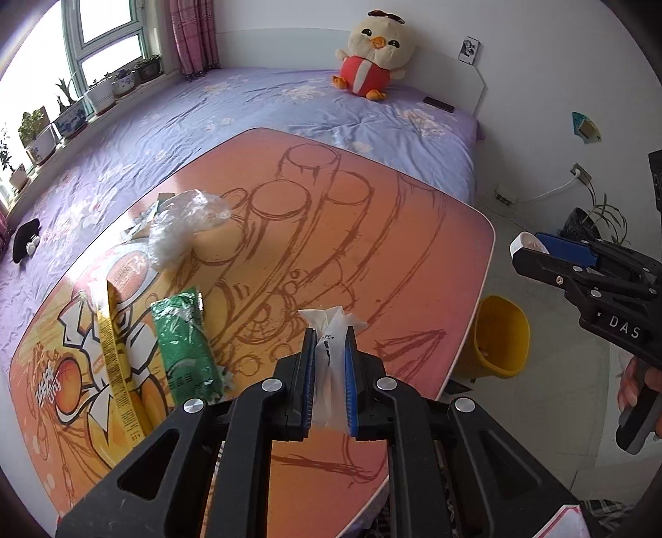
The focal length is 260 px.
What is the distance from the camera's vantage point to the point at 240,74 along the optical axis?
1223 millimetres

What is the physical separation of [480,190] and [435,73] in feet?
2.486

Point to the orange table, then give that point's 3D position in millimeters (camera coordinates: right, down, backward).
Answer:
[406, 257], at (64, -12, -207)

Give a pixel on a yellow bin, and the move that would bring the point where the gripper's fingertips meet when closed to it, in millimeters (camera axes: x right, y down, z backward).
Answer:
(503,344), offset (560, 198, -525)

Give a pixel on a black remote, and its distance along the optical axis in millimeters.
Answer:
[439,104], 976 millimeters

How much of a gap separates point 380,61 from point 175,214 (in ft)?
3.757

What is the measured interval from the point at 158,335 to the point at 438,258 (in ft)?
0.773

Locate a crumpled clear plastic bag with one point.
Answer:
(182, 226)

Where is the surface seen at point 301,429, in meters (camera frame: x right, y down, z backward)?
(-0.008, 0.047, -0.065)

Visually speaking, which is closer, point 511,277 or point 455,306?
point 455,306

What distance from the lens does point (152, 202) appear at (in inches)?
9.81

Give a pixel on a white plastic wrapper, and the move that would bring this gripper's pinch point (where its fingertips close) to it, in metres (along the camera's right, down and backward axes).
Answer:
[331,356], offset (0.001, 0.002, 0.023)

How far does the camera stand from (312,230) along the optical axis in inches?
8.66

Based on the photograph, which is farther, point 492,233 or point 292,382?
point 492,233

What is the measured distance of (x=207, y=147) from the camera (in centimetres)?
75.7

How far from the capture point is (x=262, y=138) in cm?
32.6

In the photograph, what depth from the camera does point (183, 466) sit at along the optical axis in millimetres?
40

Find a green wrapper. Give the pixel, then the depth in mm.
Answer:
(188, 348), 146 mm

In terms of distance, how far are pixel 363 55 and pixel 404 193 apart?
106.1 cm

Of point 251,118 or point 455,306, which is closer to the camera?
point 455,306

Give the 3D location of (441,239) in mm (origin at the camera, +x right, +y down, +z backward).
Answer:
(105, -30, -221)

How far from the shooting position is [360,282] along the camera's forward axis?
192 mm

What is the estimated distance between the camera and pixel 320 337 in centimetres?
11.8
